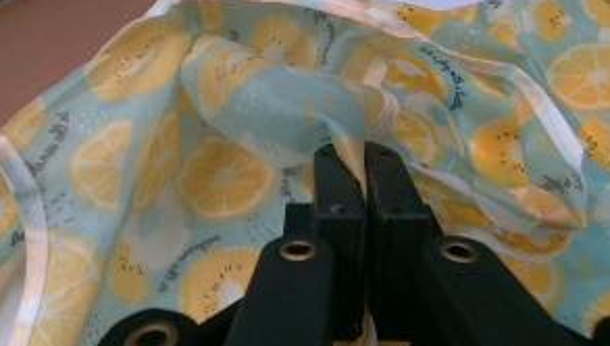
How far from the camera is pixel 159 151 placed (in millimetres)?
169

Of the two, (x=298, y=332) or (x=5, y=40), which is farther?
(x=5, y=40)

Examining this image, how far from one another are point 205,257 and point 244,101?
8.0 centimetres

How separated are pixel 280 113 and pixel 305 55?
0.05 meters

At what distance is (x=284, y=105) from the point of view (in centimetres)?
12.0

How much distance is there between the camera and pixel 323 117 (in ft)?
0.36

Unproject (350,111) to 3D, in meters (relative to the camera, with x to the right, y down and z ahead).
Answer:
(0.012, -0.016, 0.117)

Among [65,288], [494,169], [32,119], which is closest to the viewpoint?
[65,288]

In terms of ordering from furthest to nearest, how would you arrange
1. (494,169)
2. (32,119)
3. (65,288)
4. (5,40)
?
(5,40) → (494,169) → (32,119) → (65,288)

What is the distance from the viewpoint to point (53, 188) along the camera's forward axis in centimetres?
15.9

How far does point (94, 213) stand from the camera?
15.5 centimetres

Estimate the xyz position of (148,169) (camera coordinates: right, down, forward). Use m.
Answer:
(-0.058, -0.001, 0.168)

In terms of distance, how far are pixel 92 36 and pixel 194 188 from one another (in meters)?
0.15

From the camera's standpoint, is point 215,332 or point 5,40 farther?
point 5,40

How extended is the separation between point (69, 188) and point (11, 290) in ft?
0.26

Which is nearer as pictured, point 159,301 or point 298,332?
point 298,332

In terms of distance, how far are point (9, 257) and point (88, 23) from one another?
0.14 metres

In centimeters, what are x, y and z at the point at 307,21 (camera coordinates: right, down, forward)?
(0.1, -5.5, 16.2)

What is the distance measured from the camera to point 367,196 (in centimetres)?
8.7

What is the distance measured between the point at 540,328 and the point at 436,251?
1.8 cm

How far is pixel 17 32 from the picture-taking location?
0.24 metres

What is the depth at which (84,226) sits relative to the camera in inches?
6.02

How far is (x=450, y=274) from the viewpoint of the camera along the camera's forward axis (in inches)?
2.56
